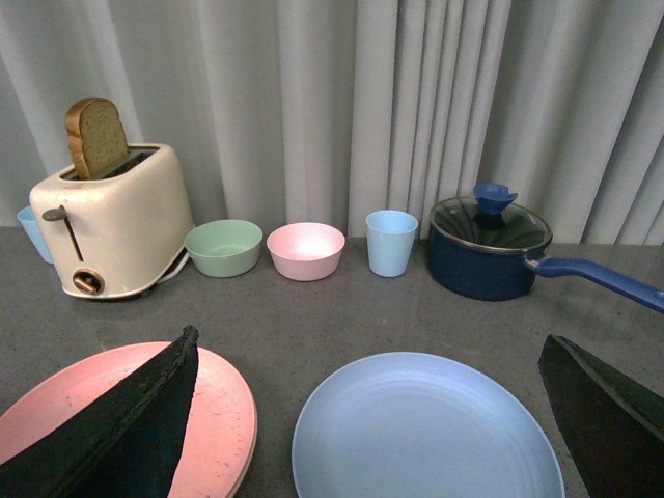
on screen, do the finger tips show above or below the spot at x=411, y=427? above
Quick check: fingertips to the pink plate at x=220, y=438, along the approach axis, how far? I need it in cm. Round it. 16
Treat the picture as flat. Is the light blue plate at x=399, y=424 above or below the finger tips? below
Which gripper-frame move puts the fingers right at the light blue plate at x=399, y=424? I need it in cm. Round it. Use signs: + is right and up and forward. (+6, -27, +19)
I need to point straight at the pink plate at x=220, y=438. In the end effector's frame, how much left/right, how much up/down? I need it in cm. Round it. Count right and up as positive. (-11, -26)
